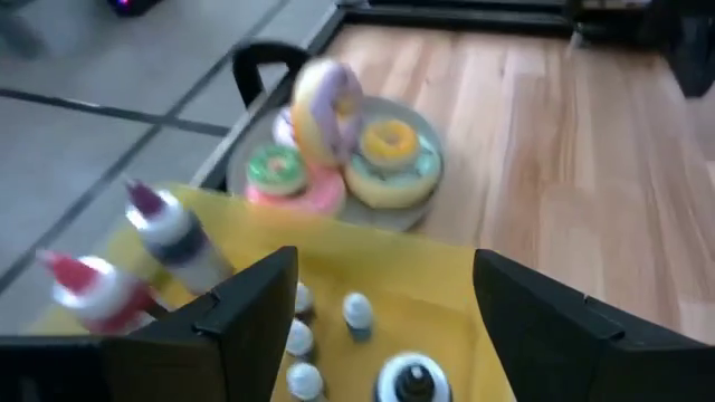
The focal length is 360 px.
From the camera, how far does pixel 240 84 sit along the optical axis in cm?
46.7

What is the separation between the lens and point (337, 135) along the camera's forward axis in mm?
275

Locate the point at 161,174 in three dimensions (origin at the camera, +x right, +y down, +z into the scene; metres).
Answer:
(-0.897, -0.133, 1.623)

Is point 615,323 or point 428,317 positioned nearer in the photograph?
point 615,323

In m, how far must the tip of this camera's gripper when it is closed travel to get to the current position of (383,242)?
0.12

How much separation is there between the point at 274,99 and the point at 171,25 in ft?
9.20

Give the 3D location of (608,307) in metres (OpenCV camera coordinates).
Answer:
(0.049, 0.021, 0.071)

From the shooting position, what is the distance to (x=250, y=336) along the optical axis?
0.07 metres

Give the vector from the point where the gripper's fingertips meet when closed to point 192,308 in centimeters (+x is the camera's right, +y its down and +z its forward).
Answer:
(-4.1, 0.0, -4.4)

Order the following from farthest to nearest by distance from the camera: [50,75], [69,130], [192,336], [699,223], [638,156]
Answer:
[50,75] → [69,130] → [638,156] → [699,223] → [192,336]

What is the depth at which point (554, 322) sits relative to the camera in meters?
0.07

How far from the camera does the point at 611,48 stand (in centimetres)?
43.7

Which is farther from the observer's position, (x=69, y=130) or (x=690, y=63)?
(x=69, y=130)

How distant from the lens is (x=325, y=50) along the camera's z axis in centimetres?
49.5

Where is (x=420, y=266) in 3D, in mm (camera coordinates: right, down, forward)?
(39, 40, 233)

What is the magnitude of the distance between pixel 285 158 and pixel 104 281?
0.498 ft

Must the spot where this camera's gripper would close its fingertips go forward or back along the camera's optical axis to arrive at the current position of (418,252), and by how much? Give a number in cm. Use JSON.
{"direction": "forward", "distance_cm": 11.3}

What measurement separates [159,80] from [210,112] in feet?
1.75

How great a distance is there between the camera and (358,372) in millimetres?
232

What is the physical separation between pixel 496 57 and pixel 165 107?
1.98 meters

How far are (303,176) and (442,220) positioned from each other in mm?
119

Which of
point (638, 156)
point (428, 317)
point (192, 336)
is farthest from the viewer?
point (638, 156)

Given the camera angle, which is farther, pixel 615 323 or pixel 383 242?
pixel 383 242

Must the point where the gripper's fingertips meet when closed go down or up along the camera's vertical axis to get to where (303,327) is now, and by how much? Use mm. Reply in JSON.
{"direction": "down", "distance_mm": 54}

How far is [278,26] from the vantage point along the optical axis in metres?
2.49

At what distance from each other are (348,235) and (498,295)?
14.7cm

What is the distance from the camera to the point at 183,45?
94.84 inches
